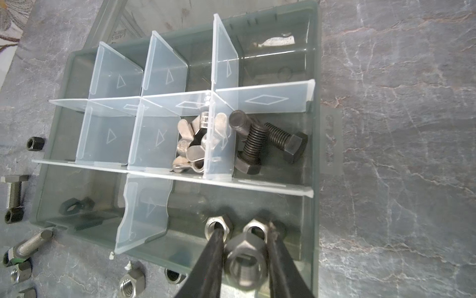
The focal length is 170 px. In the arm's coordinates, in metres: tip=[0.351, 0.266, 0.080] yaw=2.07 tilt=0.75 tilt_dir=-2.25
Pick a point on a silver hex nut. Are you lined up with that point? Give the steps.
Silver hex nut: at (246, 260)
Going straight down, the gripper lands at: (242, 239)
Gap right in the picture ~ 0.003 m
Gap up in the picture ~ -0.009 m
Picture right, in the arm's axes = (cos(yaw), sin(yaw)) = (cos(2.07), sin(2.07)) = (-0.479, 0.878)
Picture up, in the arm's axes = (-sin(yaw), cos(yaw)) = (-0.878, -0.479)
Move = gap right * picture right + gap up * picture up = 0.003 * (-0.479, 0.878) + (-0.009) * (-0.878, -0.479) = (0.006, 0.007) m
New position = tip + move = (0.351, 0.266) + (0.006, 0.007) = (0.357, 0.273) m
Length of the move = sqrt(0.006**2 + 0.007**2) = 0.009 m
Lined up (within 0.02 m)? 0.009 < 0.02, so yes
